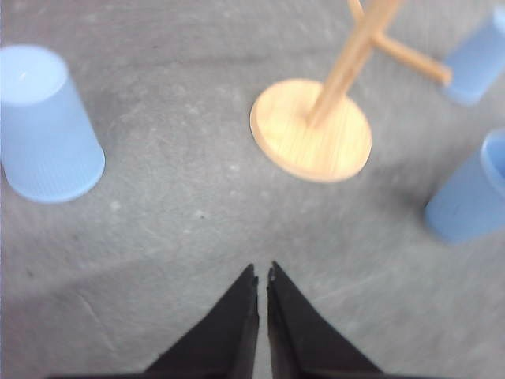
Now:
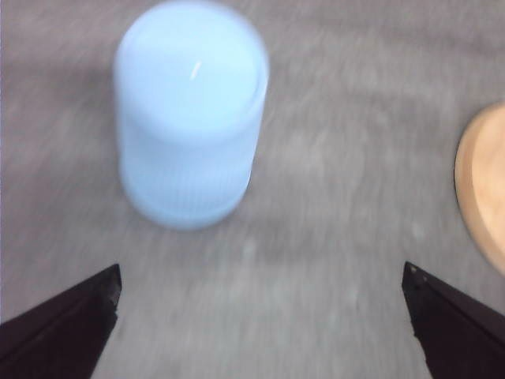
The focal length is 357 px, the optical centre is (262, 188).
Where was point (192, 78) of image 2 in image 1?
[20, 75]
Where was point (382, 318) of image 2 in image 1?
[221, 222]
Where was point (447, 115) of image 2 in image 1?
[238, 100]
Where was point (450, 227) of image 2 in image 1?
[256, 160]
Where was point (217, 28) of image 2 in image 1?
[32, 52]
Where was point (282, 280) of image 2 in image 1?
[143, 217]
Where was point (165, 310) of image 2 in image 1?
[57, 255]
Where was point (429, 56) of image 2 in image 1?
[217, 71]
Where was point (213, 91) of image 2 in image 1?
[34, 78]
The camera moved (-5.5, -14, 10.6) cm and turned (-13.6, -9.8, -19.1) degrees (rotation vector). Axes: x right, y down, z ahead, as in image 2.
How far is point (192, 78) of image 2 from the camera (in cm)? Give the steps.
Match in image 1: (20, 75)
Lens distortion: small
With the camera's turn undone = (20, 75) rotated by (13.6, 9.8, 19.1) degrees = (139, -81)
Shift in y = -81 - 78 = -159 px
Pixels from centre = -81 - 188 = -269 px
Depth = (focal length × move down - pixels from centre × move ahead) / shift = (357 × (-14) - (-269) × 10.6) / (-159) = (-4998 - (-2851.4)) / (-159) = -2146.6 / (-159) = 13.5 cm
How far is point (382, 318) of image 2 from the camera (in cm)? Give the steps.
Match in image 1: (221, 222)
Lens distortion: small
With the camera's turn undone = (221, 222) rotated by (13.6, 9.8, 19.1) degrees = (287, 133)
Shift in y = 133 - 318 = -185 px
Pixels from centre = 133 - 188 = -55 px
Depth = (focal length × move down - pixels from centre × move ahead) / shift = (357 × (-14) - (-55) × 10.6) / (-185) = (-4998 - (-583)) / (-185) = -4415 / (-185) = 23.9 cm
